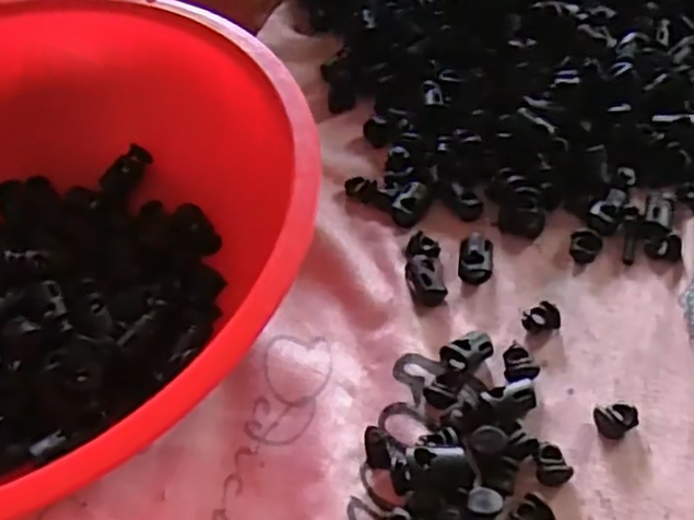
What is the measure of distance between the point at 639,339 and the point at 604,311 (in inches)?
0.68

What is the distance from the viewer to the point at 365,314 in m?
0.308

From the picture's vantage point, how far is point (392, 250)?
1.069 ft

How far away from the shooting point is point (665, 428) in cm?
26.9

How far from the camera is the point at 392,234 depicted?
333 mm

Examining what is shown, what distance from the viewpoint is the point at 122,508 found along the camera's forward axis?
10.28 inches

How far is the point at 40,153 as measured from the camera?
351 mm

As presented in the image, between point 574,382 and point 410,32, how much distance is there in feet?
0.685

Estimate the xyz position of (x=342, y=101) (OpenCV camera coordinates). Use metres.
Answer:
(-0.002, -0.084, 0.395)

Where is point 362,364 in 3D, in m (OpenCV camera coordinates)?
(0.006, 0.041, 0.295)

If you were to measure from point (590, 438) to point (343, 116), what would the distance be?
207 mm

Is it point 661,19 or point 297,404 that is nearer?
point 297,404

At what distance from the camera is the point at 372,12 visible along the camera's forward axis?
41.6 cm

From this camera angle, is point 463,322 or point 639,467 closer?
point 639,467

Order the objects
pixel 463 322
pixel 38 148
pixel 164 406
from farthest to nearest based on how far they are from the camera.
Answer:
pixel 38 148
pixel 463 322
pixel 164 406

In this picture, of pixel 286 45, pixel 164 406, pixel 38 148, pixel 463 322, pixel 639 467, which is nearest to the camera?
pixel 164 406

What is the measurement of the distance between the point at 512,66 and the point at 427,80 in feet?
0.136

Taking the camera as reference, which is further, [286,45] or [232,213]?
[286,45]

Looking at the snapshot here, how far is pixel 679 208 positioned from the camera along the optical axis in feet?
1.087

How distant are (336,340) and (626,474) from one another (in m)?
0.117

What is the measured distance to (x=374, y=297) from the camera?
310mm

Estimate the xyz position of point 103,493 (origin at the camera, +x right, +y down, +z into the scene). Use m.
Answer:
(-0.087, 0.083, 0.266)

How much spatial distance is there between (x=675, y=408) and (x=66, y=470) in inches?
8.23
